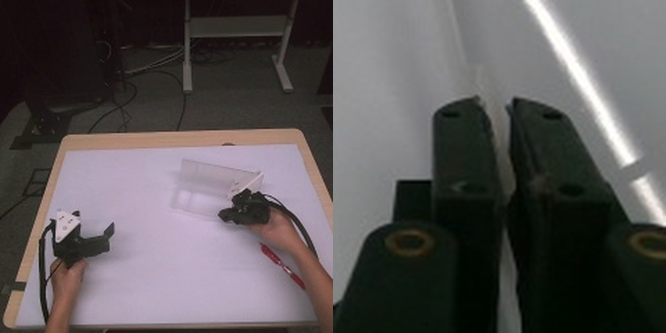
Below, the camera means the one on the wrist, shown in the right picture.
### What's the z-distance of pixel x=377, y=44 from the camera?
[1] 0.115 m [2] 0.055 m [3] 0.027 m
1

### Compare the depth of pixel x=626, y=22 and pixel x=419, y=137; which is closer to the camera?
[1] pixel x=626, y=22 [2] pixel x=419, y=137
2

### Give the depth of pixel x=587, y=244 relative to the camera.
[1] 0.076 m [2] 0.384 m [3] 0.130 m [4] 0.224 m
1

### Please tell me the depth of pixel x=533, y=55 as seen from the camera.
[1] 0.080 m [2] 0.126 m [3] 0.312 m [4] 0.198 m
2

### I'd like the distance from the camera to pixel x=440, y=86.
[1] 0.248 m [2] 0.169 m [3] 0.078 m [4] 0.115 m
4

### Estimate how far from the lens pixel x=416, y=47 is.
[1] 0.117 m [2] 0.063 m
1

